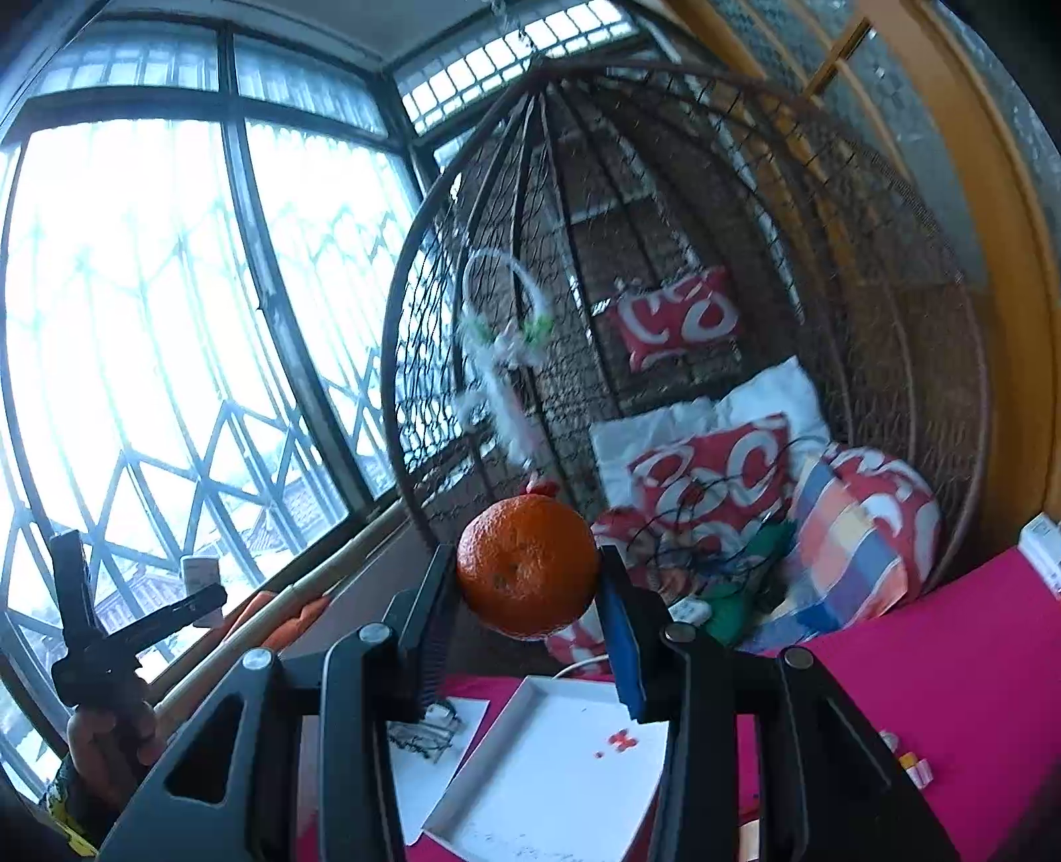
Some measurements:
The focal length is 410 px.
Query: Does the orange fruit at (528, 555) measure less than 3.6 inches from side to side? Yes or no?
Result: yes
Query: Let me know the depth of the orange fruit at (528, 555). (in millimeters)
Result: around 102 millimeters
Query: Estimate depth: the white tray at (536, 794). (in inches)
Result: around 15.1 inches
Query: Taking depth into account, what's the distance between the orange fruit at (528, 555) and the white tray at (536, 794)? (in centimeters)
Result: around 50.2 centimeters
